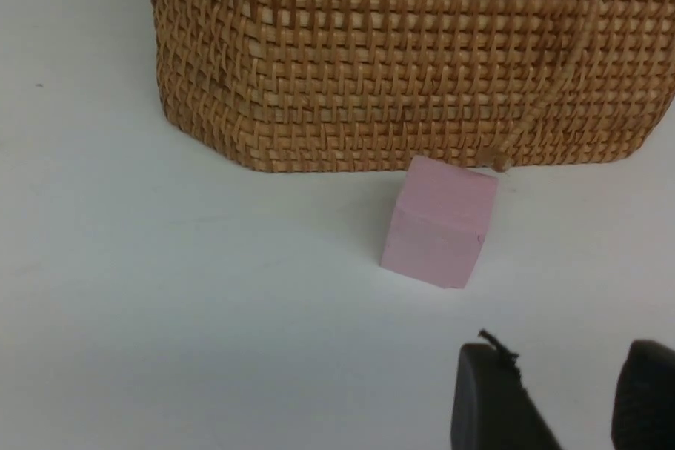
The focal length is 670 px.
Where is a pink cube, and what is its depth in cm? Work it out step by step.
Pixel: (445, 197)
Opposite edges: (423, 280), (456, 167)
Size in the image = sqrt((456 - 423)^2 + (280 - 167)^2) = 118 px
Physical size: about 4.6 cm
Distance = focal length * physical size / size in the image = 670 * 4.6 / 118 = 26.1 cm
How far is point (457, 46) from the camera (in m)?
0.265
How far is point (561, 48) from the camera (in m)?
0.274
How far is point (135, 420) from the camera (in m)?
0.216
